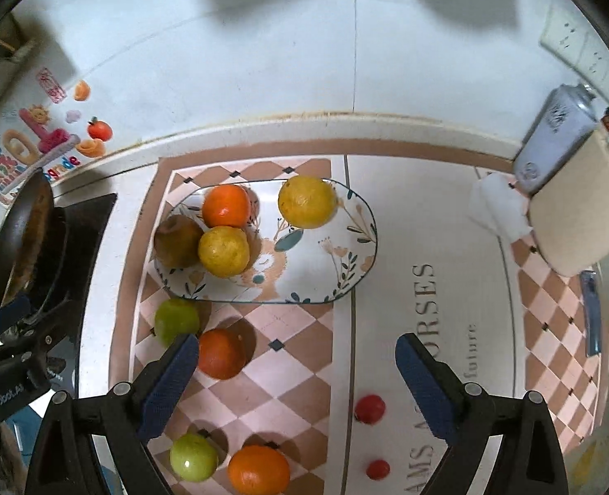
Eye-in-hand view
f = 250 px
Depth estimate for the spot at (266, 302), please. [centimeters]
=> 25.2cm
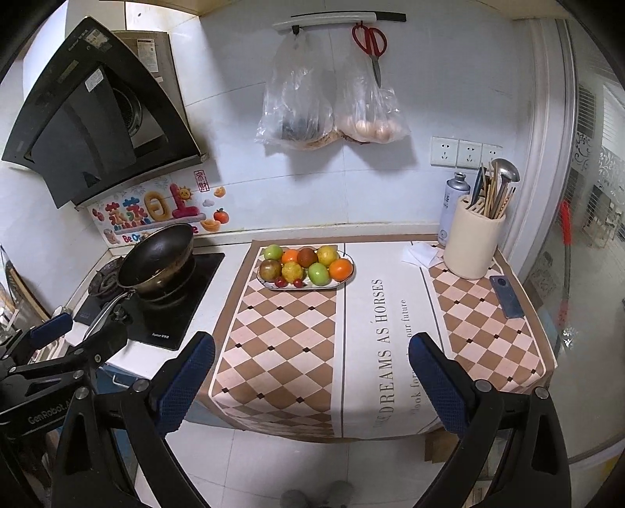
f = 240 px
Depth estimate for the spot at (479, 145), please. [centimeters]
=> 52.8cm
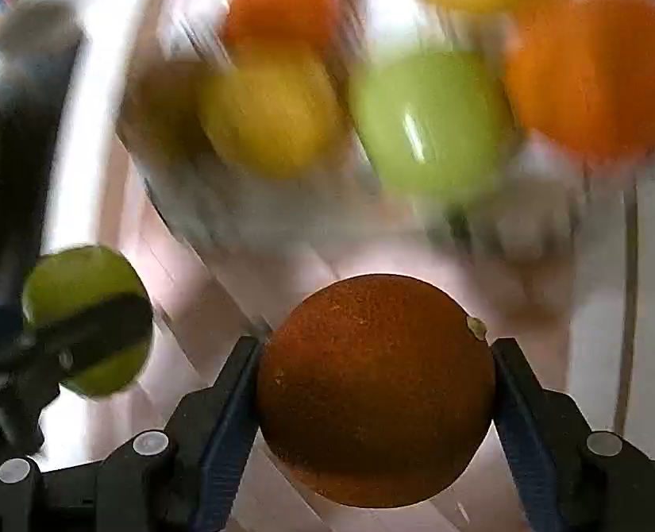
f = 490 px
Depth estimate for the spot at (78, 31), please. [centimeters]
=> 39.9cm
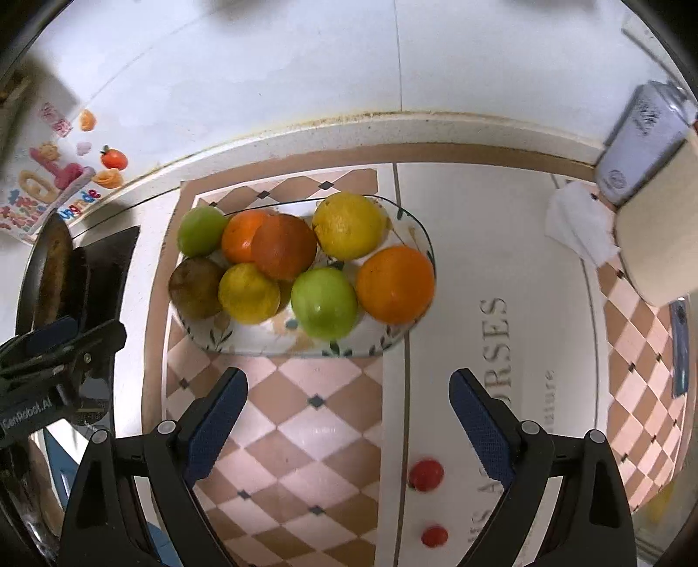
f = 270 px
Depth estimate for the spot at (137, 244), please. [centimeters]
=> 34.4cm
